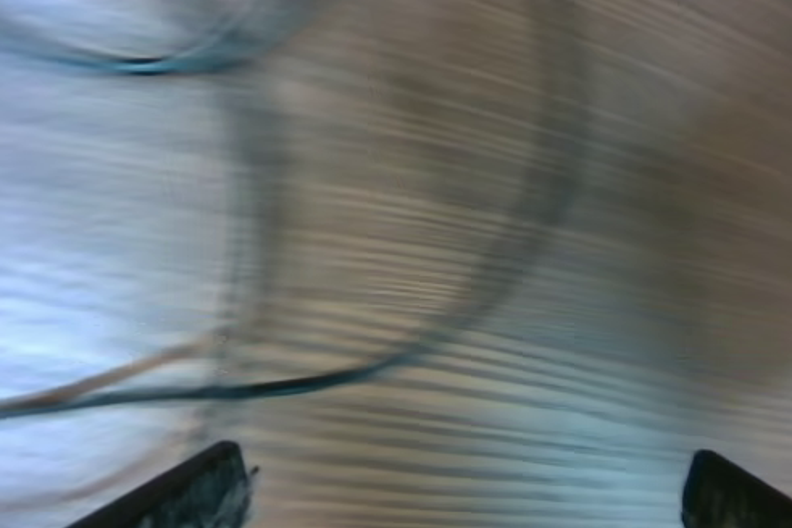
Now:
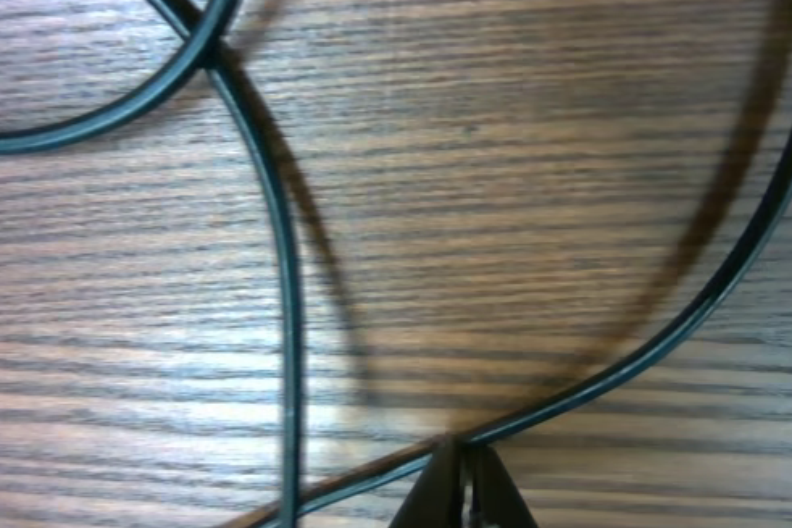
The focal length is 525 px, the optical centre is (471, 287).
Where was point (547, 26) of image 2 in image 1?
[428, 154]
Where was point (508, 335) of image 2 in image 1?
[372, 312]
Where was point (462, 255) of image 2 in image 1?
[356, 262]
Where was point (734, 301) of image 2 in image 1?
[494, 310]
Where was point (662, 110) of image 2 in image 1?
[475, 207]
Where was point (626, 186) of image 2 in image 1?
[451, 241]
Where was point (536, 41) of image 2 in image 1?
[421, 160]
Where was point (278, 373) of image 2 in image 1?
[215, 317]
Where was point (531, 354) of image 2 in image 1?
[383, 325]
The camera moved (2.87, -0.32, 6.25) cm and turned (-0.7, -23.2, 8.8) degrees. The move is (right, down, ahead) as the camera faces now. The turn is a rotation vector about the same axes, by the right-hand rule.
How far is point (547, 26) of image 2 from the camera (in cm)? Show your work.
Match in image 1: (428, 154)
Lens distortion: small
With the camera's turn undone = (428, 154) rotated by (0.7, 23.2, -8.8) degrees = (624, 133)
Disparity in y = 133 - 26 = 107 px
Pixels from centre = 133 - 287 = -154 px
Depth = (focal length * move down - pixels from centre * move ahead) / disparity = (525 * (-0.32) - (-154) * 6.25) / 107 = (-168 - (-962.5)) / 107 = 794.5 / 107 = 7.4 cm
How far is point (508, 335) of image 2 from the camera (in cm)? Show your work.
Match in image 1: (372, 312)
Lens distortion: small
With the camera's turn undone = (372, 312) rotated by (0.7, 23.2, -8.8) degrees = (591, 304)
Disparity in x = 591 - 508 = 83 px
Pixels from centre = 591 - 471 = 120 px
Depth = (focal length * move right - pixels from centre * move ahead) / disparity = (525 * 2.87 - 120 * 6.25) / 83 = (1506.75 - 750) / 83 = 756.75 / 83 = 9.1 cm
